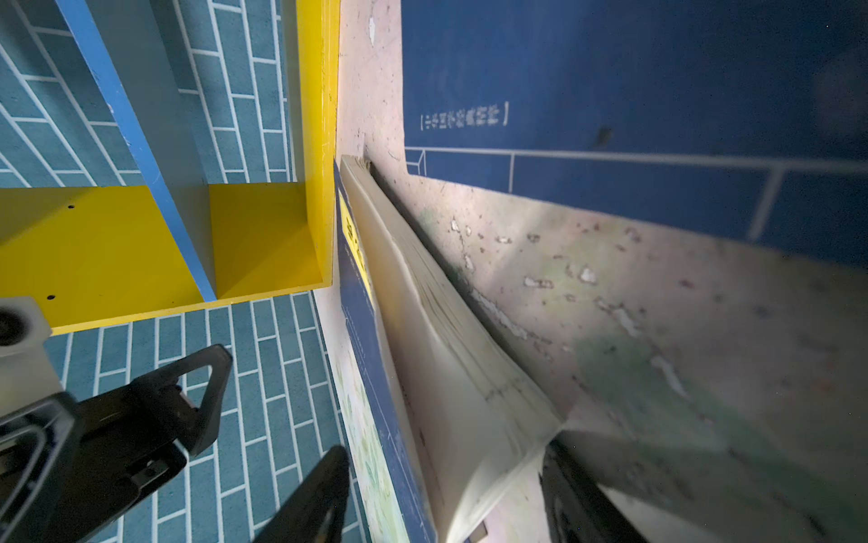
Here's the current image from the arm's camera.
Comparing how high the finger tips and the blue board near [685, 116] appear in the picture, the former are lower.
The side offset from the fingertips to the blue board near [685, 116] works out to 3.9 cm to the right.
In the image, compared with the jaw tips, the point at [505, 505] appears lower.
